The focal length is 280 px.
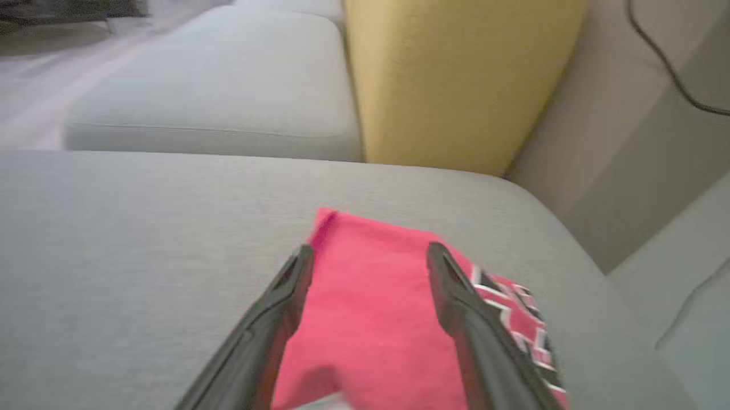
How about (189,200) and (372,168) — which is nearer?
(189,200)

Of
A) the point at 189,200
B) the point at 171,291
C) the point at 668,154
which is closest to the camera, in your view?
the point at 171,291

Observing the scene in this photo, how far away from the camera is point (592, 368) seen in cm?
24.9

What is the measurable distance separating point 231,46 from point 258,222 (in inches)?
27.70

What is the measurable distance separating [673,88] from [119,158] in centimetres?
69.6

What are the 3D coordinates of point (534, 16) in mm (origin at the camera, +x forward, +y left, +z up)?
(395, -241, 268)

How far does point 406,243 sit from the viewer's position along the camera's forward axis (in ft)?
0.73

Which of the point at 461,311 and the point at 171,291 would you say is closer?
the point at 461,311

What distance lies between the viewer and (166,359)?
195mm

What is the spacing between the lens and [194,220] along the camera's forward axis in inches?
11.33

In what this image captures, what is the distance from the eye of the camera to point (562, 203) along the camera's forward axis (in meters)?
0.48

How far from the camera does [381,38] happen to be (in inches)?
19.61

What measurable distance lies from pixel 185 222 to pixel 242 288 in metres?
0.10

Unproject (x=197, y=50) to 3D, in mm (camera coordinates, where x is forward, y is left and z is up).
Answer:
(719, 436, 396)

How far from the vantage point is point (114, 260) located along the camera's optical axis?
242 mm

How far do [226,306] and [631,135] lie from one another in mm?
529

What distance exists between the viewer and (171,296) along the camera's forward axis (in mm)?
227
